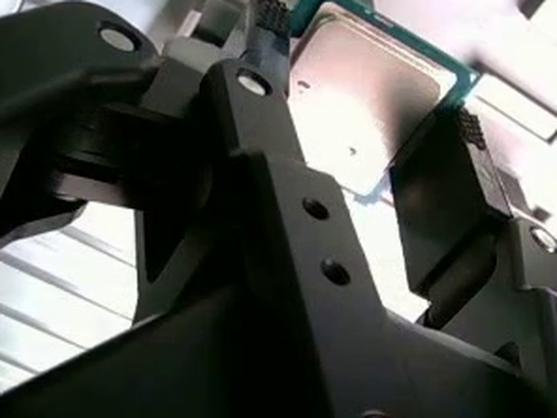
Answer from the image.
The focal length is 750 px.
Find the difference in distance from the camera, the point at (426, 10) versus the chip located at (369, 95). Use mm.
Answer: I'd say 204 millimetres.
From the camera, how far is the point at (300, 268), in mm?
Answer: I'd estimate 81 millimetres.
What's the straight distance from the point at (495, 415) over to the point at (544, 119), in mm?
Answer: approx 312 millimetres
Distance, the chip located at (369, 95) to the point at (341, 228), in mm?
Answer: It's about 63 millimetres.
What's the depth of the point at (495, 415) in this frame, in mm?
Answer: 89 millimetres, roughly.
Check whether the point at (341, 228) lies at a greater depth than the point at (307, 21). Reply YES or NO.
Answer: NO
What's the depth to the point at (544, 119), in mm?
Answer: The depth is 373 millimetres.
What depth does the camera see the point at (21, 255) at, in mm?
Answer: The point at (21, 255) sits about 448 millimetres away.
